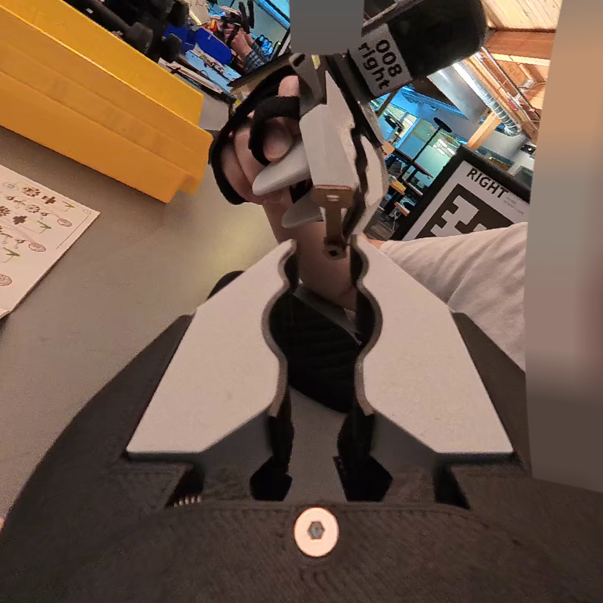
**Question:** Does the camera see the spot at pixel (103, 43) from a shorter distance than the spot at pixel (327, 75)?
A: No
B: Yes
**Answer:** A: No

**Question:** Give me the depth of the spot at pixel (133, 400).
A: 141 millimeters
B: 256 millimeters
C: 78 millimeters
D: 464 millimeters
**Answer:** C: 78 millimeters

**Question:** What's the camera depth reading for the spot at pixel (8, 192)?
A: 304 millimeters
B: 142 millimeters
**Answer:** A: 304 millimeters

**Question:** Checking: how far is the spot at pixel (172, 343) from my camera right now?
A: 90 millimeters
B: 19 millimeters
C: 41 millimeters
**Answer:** A: 90 millimeters

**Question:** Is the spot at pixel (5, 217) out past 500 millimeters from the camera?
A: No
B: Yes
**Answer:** A: No

